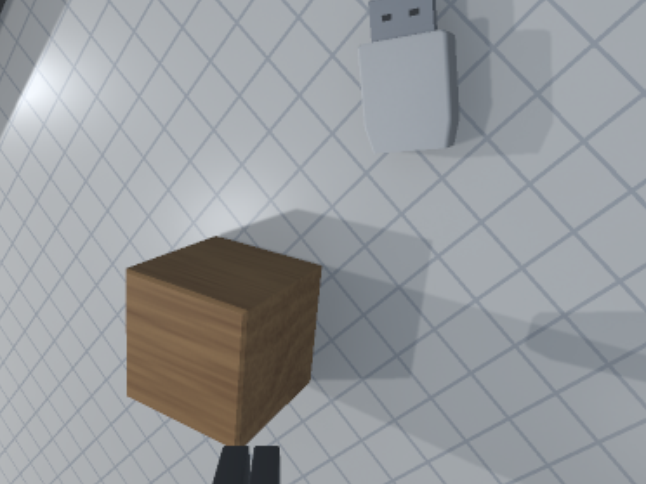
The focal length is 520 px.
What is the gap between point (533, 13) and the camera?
0.103 m

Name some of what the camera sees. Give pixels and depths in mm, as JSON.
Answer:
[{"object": "cube", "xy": [221, 335], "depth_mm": 115}, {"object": "plug", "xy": [408, 75], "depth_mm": 110}]

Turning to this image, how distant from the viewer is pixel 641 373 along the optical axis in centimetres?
11.1

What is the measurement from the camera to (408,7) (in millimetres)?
108

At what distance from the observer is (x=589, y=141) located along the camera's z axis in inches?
4.12

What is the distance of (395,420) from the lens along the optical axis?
0.142m

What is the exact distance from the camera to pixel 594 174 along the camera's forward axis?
10.6 cm

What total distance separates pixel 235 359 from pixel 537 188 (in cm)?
7.5

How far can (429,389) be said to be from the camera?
0.135 m

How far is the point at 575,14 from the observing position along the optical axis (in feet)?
0.329

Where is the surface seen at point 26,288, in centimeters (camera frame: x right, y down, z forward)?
(-11.8, 1.8, 20.8)

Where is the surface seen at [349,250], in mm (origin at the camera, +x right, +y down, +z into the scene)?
(7, 2, 136)
